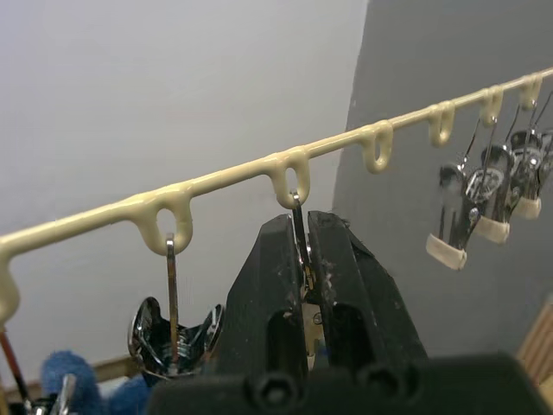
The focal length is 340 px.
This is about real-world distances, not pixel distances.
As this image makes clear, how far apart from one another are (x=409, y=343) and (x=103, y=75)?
739 millimetres

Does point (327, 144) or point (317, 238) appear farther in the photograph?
point (327, 144)

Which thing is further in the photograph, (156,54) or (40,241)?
(156,54)

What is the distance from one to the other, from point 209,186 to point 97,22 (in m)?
0.69

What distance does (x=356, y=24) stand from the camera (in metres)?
0.82

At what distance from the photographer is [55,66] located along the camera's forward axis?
1.996 ft

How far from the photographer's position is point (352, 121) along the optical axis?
2.914ft

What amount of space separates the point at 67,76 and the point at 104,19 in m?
0.12

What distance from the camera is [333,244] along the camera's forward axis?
8.2 centimetres

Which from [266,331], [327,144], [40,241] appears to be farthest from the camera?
[327,144]

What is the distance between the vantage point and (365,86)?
0.83 m

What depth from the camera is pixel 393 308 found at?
0.07 metres

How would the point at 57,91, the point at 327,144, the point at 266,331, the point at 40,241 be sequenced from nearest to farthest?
the point at 266,331 < the point at 40,241 < the point at 327,144 < the point at 57,91

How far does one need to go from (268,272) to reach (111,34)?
723 mm

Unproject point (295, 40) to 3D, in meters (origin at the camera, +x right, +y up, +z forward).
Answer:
(0.041, 0.387, 0.790)

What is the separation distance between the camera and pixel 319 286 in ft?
0.24

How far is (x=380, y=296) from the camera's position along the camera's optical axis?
6.9 centimetres

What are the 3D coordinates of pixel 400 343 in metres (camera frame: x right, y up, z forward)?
(0.022, -0.024, 0.061)

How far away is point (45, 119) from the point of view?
25.39 inches

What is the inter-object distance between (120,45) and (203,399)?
28.96 inches

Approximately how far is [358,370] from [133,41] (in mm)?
745

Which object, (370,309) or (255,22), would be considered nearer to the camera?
(370,309)

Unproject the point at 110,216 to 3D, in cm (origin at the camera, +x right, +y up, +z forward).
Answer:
(-4.5, -0.2, 9.2)
